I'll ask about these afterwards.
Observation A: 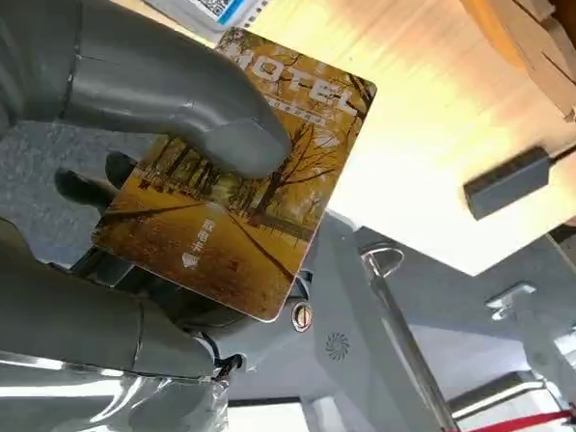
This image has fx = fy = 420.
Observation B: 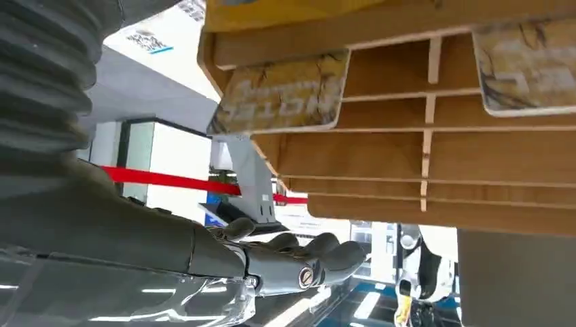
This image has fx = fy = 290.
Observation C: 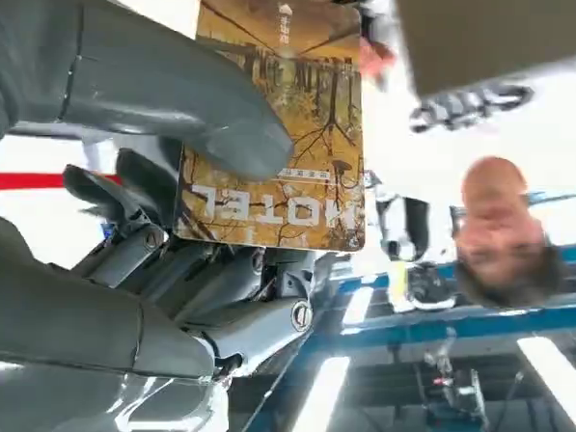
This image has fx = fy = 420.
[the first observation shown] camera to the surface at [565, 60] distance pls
Looks like 5.1 in.
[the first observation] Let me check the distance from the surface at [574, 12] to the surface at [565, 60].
0.7 in or so.
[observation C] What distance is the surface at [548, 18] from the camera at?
It's 9.6 in away.
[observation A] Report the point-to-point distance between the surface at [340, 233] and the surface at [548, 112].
The distance is about 52.8 in.
